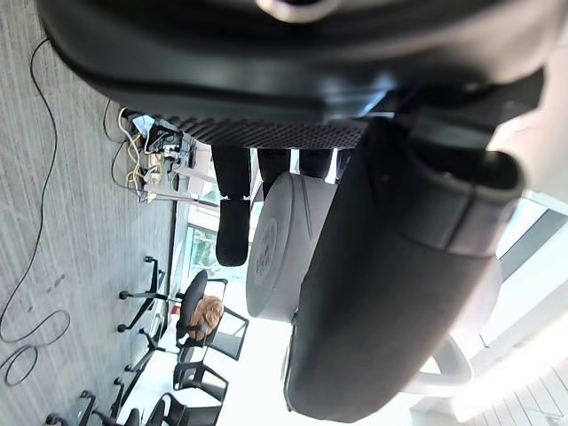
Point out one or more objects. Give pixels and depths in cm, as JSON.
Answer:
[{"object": "cup", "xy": [284, 258], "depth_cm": 9.4}]

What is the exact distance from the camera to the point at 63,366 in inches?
56.59

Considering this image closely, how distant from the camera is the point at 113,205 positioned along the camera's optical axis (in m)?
1.46

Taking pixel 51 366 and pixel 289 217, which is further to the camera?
pixel 51 366

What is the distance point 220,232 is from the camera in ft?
0.46

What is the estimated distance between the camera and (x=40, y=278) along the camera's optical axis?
1105 millimetres

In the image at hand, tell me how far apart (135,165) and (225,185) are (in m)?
1.71

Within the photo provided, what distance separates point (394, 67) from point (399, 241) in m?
0.03

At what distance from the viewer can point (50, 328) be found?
1254mm

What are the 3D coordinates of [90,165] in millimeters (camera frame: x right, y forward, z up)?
(-935, 1201, 277)

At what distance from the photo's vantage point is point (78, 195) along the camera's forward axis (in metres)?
1.18

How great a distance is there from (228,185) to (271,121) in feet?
0.28

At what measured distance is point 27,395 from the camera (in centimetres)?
121.1

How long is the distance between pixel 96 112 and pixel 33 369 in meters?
1.23

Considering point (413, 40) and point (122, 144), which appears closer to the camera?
point (413, 40)

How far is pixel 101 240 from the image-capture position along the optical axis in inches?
57.05

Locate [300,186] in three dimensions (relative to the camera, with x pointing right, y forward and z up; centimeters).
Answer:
(0.2, 10.2, 1.5)

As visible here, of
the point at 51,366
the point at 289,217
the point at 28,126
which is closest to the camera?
the point at 289,217
